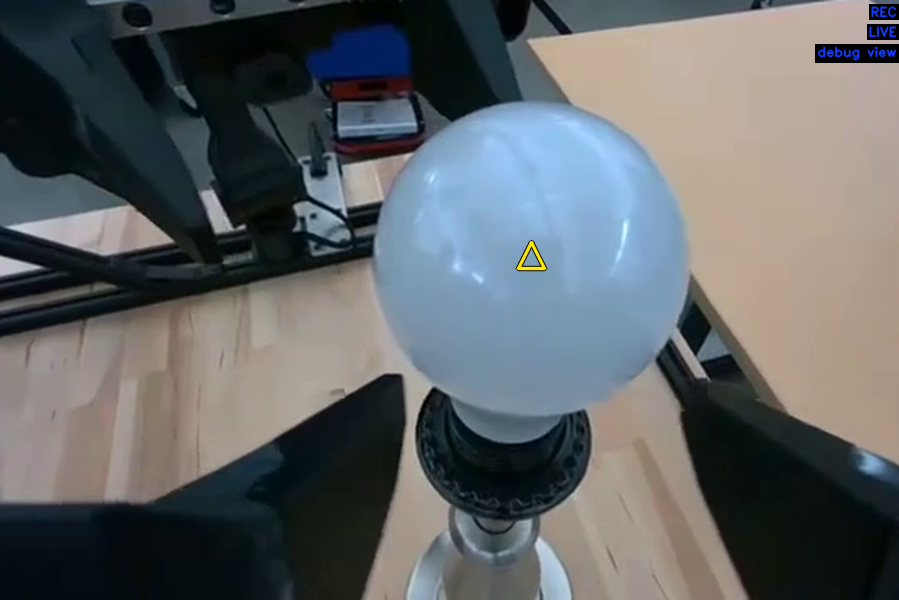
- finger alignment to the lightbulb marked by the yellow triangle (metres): left 0.00, then up 0.03
